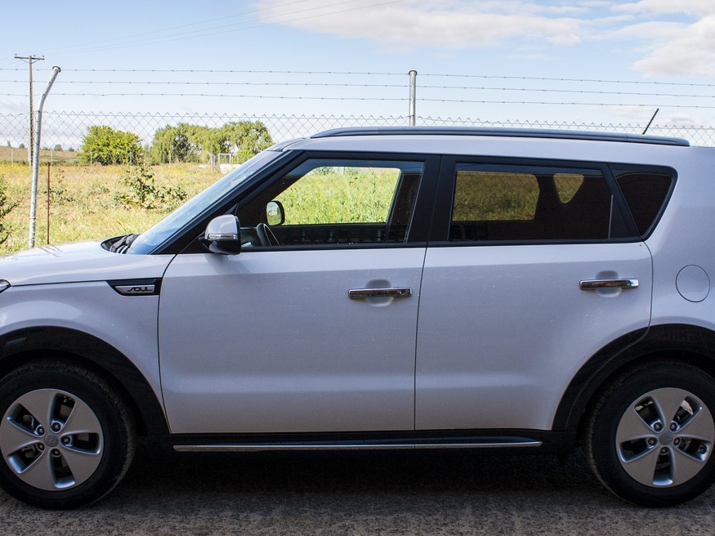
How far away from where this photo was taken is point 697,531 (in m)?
3.76

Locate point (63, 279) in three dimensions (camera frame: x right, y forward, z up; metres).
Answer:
(-1.33, 3.88, -0.05)

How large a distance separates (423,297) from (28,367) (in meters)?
1.81

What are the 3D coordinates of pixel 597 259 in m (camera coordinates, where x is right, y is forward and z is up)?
(1.10, 3.90, 0.04)

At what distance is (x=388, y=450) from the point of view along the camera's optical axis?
394cm

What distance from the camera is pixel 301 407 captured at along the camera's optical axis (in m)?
3.87

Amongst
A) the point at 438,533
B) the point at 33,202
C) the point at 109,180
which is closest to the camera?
the point at 438,533

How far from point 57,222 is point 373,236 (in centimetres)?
1013

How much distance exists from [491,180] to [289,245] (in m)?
1.01

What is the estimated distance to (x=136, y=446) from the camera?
3.95m

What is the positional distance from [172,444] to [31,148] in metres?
6.02

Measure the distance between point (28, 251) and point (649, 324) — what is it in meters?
3.18

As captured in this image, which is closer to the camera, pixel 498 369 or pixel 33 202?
pixel 498 369

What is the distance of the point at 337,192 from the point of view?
4404mm

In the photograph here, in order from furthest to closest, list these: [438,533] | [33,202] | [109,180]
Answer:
[109,180] → [33,202] → [438,533]

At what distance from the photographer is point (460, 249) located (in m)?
3.93

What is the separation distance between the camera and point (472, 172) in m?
4.03

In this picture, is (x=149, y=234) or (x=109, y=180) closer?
(x=149, y=234)

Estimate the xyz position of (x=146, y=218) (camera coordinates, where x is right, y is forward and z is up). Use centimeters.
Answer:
(-320, 1302, 75)

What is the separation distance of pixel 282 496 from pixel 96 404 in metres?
1.01

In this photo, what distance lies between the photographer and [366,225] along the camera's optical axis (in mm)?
4194

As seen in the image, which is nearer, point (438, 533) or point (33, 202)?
point (438, 533)

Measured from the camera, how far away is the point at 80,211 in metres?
14.3
